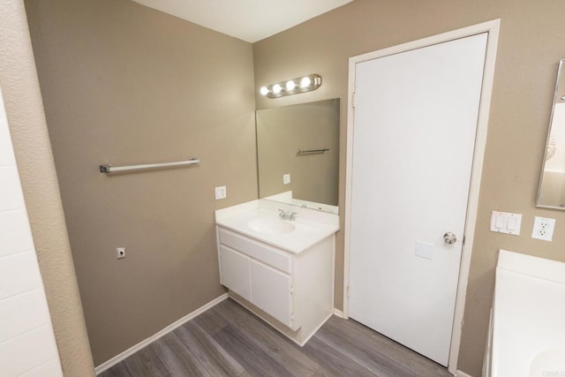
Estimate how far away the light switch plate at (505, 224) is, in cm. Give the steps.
Endpoints: (490, 220), (521, 224)
Physical size: about 16.4 cm
Apparent size = sqrt((521 - 490)^2 + (224 - 220)^2) = 31 px
Focal length: about 250 px
Distance from the camera = focal length * physical size / apparent size = 250 * 16.4 / 31 = 132.3 cm
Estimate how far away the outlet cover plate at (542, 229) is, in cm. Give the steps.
Endpoints: (545, 217), (541, 240)
Physical size: about 11.5 cm
Apparent size = sqrt((545 - 541)^2 + (240 - 217)^2) = 23 px
Distance from the camera = focal length * physical size / apparent size = 250 * 11.5 / 23 = 125.0 cm
